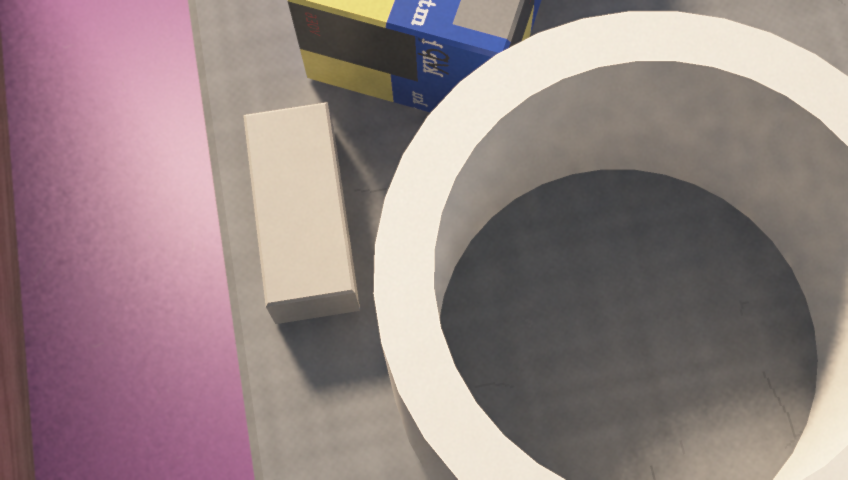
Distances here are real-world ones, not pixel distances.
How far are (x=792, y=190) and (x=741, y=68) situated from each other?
1.25 inches

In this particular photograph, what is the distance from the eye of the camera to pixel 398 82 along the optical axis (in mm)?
238

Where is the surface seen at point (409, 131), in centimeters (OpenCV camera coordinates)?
(-0.3, -2.3, 24.7)

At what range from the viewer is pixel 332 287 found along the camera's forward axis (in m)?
0.221

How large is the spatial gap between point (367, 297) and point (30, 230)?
3.284ft

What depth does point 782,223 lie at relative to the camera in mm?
228

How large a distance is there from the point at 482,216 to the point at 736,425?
65mm

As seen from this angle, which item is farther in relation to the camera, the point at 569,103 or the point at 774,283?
the point at 774,283

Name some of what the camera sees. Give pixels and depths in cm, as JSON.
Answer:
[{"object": "block", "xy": [300, 214], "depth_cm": 22.6}]

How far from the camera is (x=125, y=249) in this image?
1149 mm

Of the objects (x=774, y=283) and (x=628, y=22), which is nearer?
(x=628, y=22)

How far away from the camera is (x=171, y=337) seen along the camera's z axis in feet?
3.666

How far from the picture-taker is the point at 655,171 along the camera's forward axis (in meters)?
0.242

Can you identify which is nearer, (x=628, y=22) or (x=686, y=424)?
(x=628, y=22)

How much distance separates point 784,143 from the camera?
207 mm

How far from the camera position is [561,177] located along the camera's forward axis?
0.242 metres

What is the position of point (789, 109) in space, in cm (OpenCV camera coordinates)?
(6.3, -2.2, 19.7)

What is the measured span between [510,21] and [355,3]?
30mm
